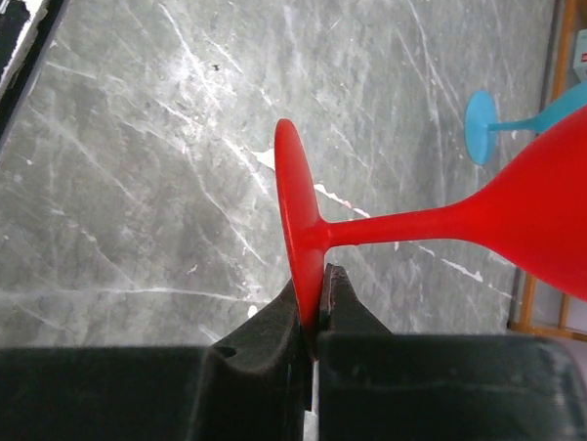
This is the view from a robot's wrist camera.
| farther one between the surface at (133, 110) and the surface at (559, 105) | surface at (559, 105) |
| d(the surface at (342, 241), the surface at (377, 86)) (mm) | 208 |
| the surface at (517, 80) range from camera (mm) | 476 |
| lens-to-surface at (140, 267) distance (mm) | 201 |
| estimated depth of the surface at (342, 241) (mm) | 131 |
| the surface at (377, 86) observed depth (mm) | 304 |
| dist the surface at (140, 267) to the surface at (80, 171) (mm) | 49 |
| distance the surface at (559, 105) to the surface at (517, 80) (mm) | 151 |
